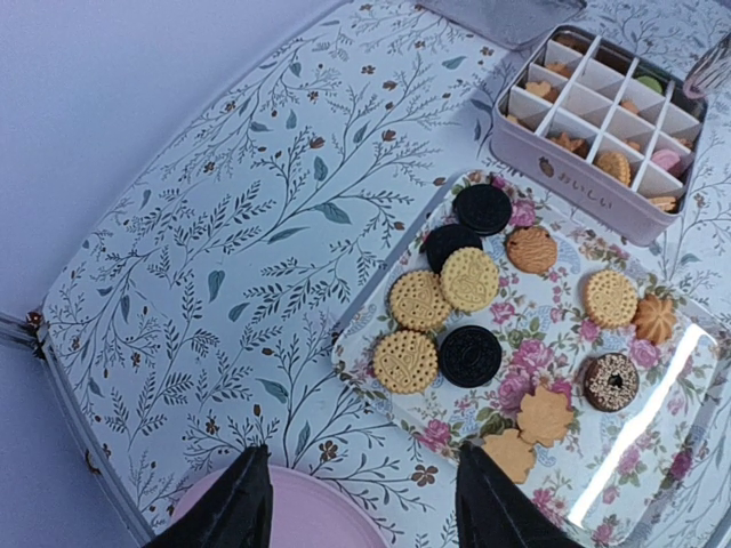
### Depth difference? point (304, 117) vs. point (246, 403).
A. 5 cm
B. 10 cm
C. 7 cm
B. 10 cm

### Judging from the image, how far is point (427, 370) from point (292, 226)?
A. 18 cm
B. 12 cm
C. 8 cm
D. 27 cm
A. 18 cm

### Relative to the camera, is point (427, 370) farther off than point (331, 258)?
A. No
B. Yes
A. No

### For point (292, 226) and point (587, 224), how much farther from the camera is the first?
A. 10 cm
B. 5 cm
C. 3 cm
B. 5 cm

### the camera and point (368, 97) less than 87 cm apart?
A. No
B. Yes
B. Yes

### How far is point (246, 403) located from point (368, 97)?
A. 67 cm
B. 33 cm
B. 33 cm

